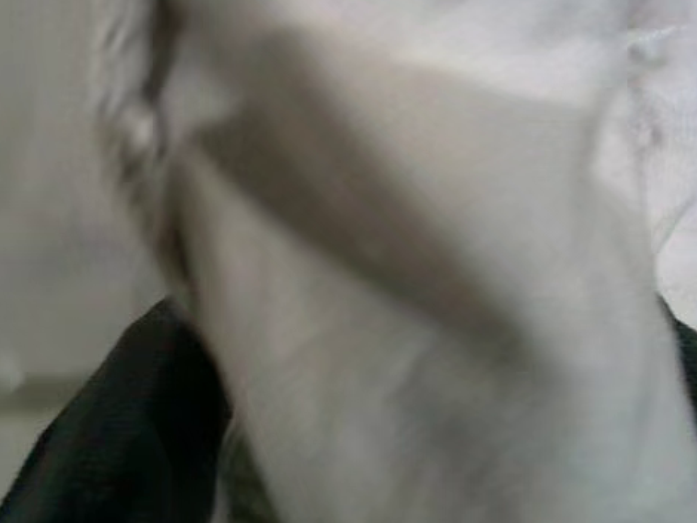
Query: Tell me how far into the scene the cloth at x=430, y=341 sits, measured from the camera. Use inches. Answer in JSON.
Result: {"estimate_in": 2.4}
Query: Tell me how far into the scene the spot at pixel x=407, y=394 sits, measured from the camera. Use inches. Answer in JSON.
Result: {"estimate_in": 2.4}
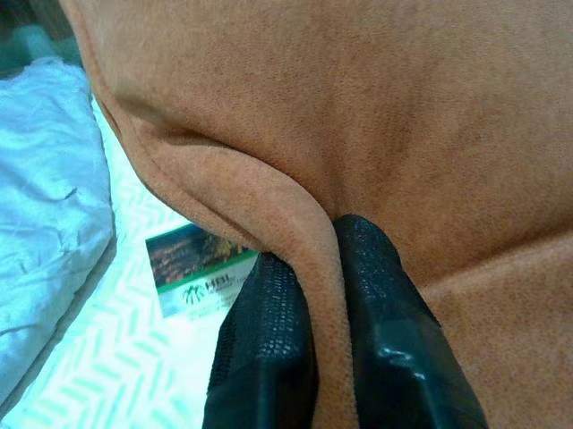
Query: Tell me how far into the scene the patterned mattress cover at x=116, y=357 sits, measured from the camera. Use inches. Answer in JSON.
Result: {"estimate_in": 14.1}
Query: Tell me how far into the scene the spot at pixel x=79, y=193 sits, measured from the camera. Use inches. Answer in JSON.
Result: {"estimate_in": 20.2}
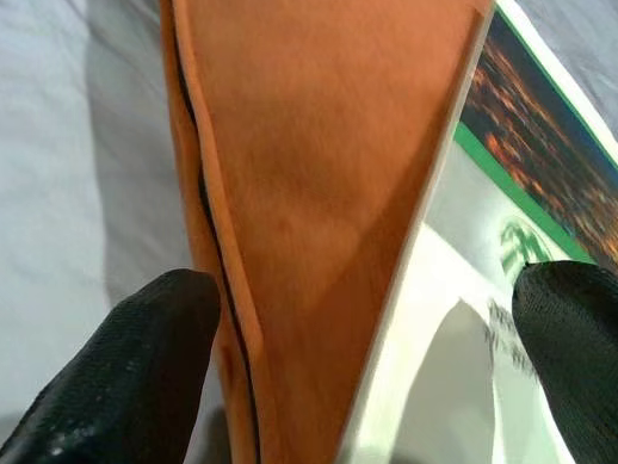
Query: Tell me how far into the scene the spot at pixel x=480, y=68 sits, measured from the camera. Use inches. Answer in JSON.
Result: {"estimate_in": 6.6}
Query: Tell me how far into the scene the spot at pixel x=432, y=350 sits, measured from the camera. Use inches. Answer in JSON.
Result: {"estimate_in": 4.0}
